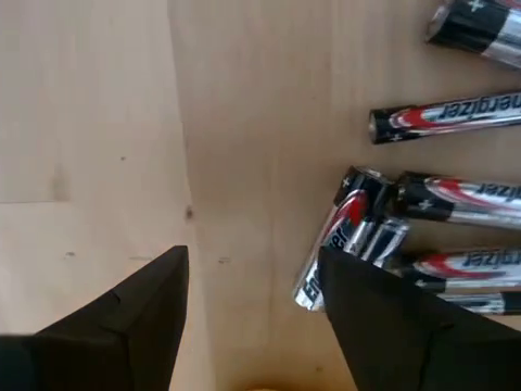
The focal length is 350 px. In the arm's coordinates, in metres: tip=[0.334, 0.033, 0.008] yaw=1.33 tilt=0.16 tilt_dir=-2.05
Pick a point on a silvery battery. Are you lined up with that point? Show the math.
Silvery battery: at (342, 232)
Spot straight below the gripper: (266, 241)
Offset right in the image ~ 0.024 m
Offset up in the image ~ 0.007 m
Image right, in the arm's axes = (cos(yaw), sin(yaw)) = (cos(1.33), sin(1.33)) = (0.238, 0.971)
Image up, in the arm's axes = (-sin(yaw), cos(yaw)) = (-0.971, 0.238)
Move = offset right * image right + offset up * image up = 0.024 * (0.238, 0.971) + 0.007 * (-0.971, 0.238) = (-0.001, 0.025) m
Target = tip + move = (0.334, 0.033) + (-0.001, 0.025) = (0.333, 0.058) m
Distance to move = sqrt((-0.001)**2 + 0.025**2) = 0.025 m
Lined up (within 0.02 m)? 0.025 >= 0.02, so no
